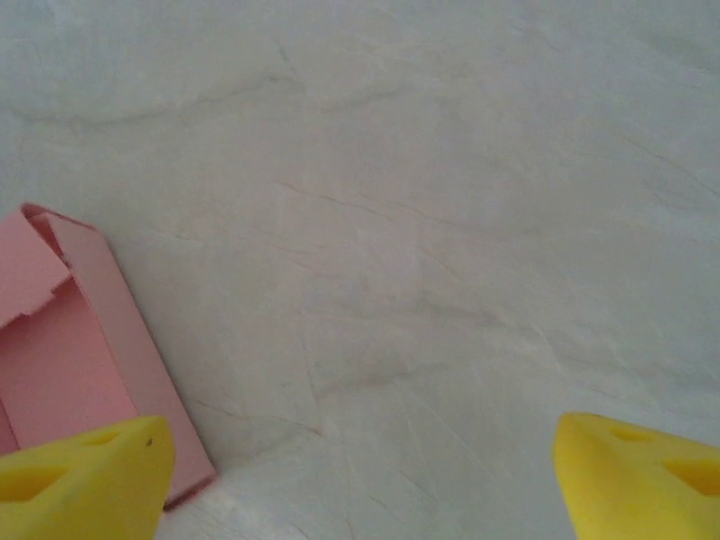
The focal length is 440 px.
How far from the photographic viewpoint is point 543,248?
204 millimetres

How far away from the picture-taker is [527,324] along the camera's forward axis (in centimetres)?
20.1

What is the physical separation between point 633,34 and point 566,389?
0.561 feet

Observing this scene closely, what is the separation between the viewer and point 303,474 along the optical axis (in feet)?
0.694

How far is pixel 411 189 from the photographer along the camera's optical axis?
0.220 meters

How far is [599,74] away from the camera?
0.210 metres

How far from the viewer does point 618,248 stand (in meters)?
0.198

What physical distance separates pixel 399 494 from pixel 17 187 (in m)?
0.282

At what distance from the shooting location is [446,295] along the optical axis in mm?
210

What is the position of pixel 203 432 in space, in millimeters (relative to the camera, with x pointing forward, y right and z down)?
(224, -77, 82)

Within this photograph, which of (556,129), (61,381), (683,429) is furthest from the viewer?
(61,381)

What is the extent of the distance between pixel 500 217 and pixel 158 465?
0.175 meters

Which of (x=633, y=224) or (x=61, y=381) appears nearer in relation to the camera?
(x=633, y=224)

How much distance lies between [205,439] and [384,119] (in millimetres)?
187

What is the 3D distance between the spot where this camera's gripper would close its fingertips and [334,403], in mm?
124

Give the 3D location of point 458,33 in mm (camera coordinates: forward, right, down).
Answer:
(226, 53, -123)

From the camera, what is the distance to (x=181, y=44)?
258 mm

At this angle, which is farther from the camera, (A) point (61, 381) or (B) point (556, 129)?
(A) point (61, 381)

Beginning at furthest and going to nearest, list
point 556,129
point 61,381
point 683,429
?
point 61,381
point 556,129
point 683,429

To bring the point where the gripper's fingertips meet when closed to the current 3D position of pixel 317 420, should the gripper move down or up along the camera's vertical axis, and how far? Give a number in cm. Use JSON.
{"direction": "down", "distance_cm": 3.7}

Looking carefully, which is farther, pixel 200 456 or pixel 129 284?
pixel 129 284

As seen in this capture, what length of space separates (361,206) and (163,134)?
0.412ft

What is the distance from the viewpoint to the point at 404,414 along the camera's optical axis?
20.6 centimetres

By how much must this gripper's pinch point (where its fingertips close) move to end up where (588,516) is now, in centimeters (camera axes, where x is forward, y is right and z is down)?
(-1.2, 4.2, 1.0)

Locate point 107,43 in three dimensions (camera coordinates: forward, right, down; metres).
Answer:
(0.269, -0.152, -0.140)

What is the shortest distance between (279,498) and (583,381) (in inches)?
5.95

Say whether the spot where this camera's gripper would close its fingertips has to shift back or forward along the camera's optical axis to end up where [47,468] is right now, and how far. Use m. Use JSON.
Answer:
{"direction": "back", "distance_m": 0.022}
